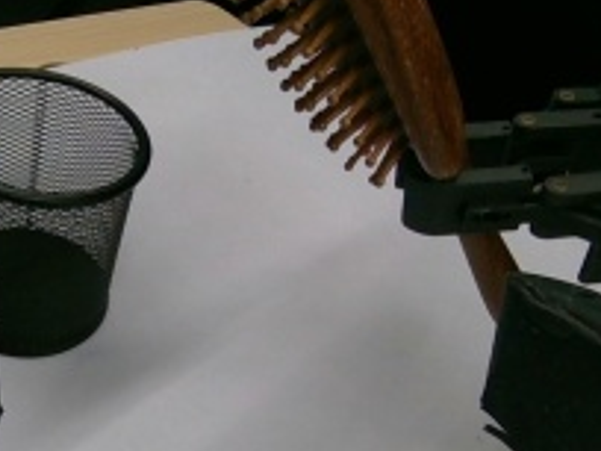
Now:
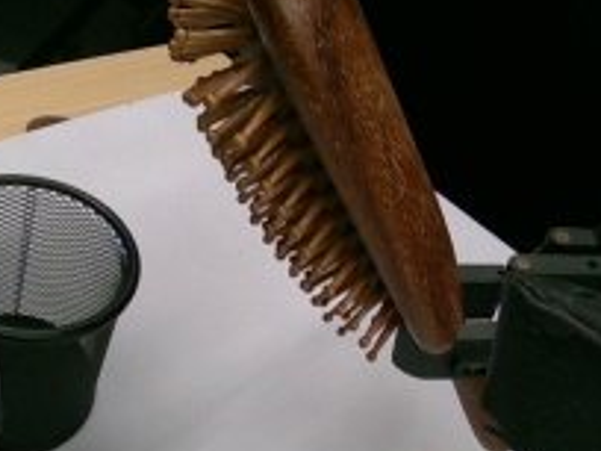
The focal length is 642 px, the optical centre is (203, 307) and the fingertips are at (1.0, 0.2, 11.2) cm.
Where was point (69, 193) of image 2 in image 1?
[79, 87]
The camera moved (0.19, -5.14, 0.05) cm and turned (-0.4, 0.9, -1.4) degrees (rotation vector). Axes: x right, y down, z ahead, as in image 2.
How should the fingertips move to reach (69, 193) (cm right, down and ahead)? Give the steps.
Same point in image 1: (79, 87)
Lens distortion: small
Without the rotation = (79, 87) rotated by (0.4, -0.9, 1.4) degrees = (74, 78)
Shift in y = 78 − 193 = -115 px
Pixels from centre = 78 − 307 = -229 px
Depth = (focal length × move down − pixels from centre × move ahead) / shift = (642 × (-5.14) − (-229) × 0.05) / (-115) = (-3299.88 − (-11.45)) / (-115) = -3288.43 / (-115) = 28.6 cm
Right of the camera = (x − centre x) × depth / focal length = (69 − 203) × 28.6 / 642 = -6.0 cm
Down from the camera = (y − centre y) × depth / focal length = (193 − 307) × 28.6 / 642 = -5.1 cm
From the fingertips = (right, down, depth) − fingertips = (-6.0, -5.1, 28.6) − (1.0, 0.2, 11.2) = (-7.0, -5.3, 17.4) cm
Between the fingers? no
